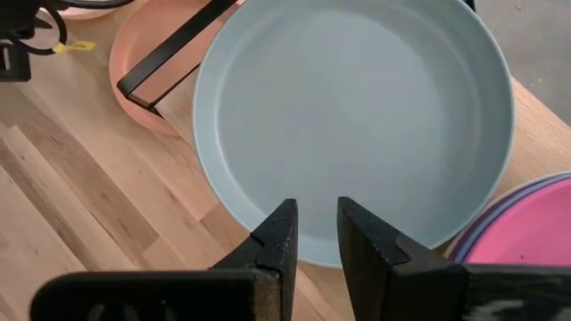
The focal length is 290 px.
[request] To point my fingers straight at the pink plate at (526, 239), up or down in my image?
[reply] Looks like down.
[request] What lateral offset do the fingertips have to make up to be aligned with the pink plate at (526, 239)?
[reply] Around 11.9 centimeters right.
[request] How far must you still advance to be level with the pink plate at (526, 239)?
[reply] The pink plate at (526, 239) is 3.7 centimeters ahead.
